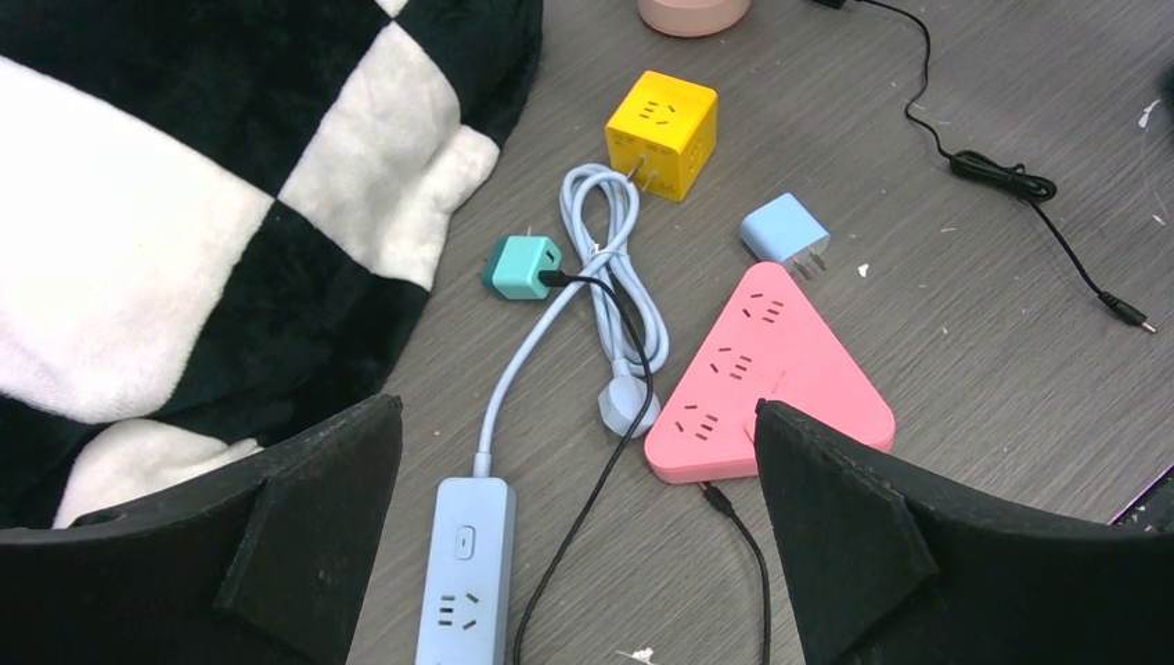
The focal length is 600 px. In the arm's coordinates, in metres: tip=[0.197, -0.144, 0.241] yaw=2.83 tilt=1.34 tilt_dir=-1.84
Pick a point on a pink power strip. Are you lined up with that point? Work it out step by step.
Pink power strip: at (771, 356)
Where the gripper would land if lowered straight down: (648, 540)
Gap right in the picture ≈ 0.079 m
Gap up in the picture ≈ 0.095 m
Picture right, in the arm's axes = (cos(yaw), sin(yaw)) = (cos(2.83), sin(2.83)) = (-0.952, 0.307)
Picture up, in the arm's axes = (-sin(yaw), cos(yaw)) = (-0.307, -0.952)
Move = gap right · picture right + gap up · picture up = 0.079 · (-0.952, 0.307) + 0.095 · (-0.307, -0.952) = (-0.104, -0.066) m
New position = tip + move = (0.197, -0.144) + (-0.104, -0.066) = (0.093, -0.210) m
Distance to move = √((-0.104)² + (-0.066)²) = 0.123 m
Lined up (within 0.02 m)? 0.123 ≥ 0.02, so no
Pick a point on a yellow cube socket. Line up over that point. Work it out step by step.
Yellow cube socket: at (662, 125)
Where the gripper would land if lowered straight down: (648, 540)
Gap right in the picture ≈ 0.026 m
Gap up in the picture ≈ 0.258 m
Picture right, in the arm's axes = (cos(yaw), sin(yaw)) = (cos(2.83), sin(2.83)) = (-0.952, 0.307)
Picture up, in the arm's axes = (-sin(yaw), cos(yaw)) = (-0.307, -0.952)
Move = gap right · picture right + gap up · picture up = 0.026 · (-0.952, 0.307) + 0.258 · (-0.307, -0.952) = (-0.104, -0.238) m
New position = tip + move = (0.197, -0.144) + (-0.104, -0.238) = (0.093, -0.382) m
Distance to move = √((-0.104)² + (-0.238)²) = 0.260 m
Lined up to begin with (within 0.02 m)? 0.260 ≥ 0.02, so no
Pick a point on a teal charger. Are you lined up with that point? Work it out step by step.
Teal charger: at (524, 255)
Where the gripper would land if lowered straight down: (648, 540)
Gap right in the picture ≈ -0.075 m
Gap up in the picture ≈ 0.184 m
Picture right, in the arm's axes = (cos(yaw), sin(yaw)) = (cos(2.83), sin(2.83)) = (-0.952, 0.307)
Picture up, in the arm's axes = (-sin(yaw), cos(yaw)) = (-0.307, -0.952)
Move = gap right · picture right + gap up · picture up = -0.075 · (-0.952, 0.307) + 0.184 · (-0.307, -0.952) = (0.015, -0.198) m
New position = tip + move = (0.197, -0.144) + (0.015, -0.198) = (0.212, -0.342) m
Distance to move = √(0.015² + (-0.198)²) = 0.199 m
Lined up (within 0.02 m)? 0.199 ≥ 0.02, so no
